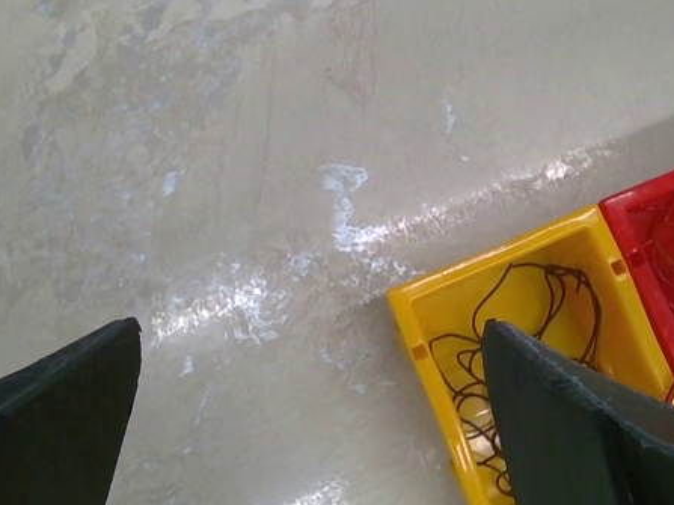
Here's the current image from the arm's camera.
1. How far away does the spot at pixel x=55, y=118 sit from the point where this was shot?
385 mm.
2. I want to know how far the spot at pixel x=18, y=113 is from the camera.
386 mm.
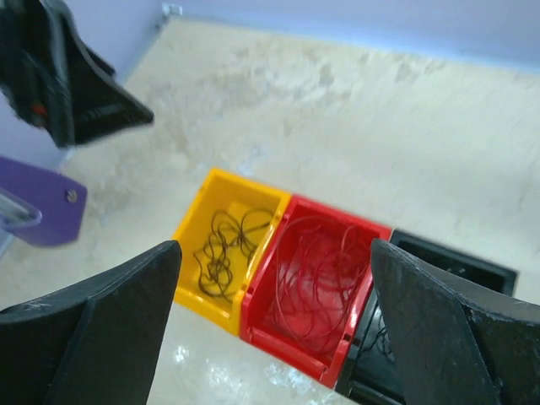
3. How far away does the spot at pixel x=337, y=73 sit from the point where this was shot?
552 mm.
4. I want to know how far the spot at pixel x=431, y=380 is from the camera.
91 mm.
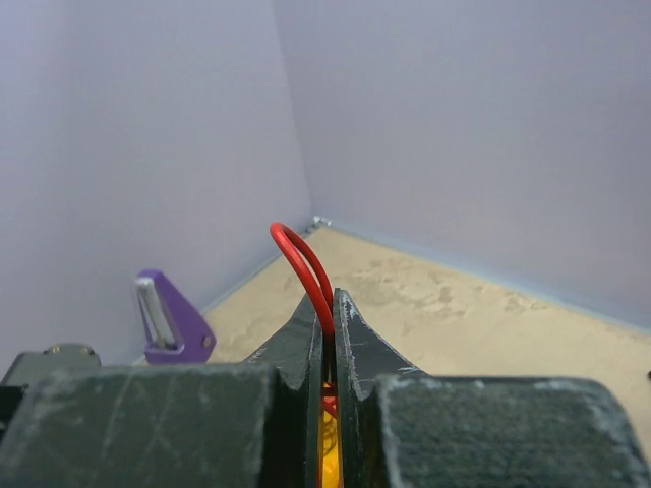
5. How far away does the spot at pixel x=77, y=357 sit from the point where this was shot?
336 mm.
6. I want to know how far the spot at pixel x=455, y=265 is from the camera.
859 mm.
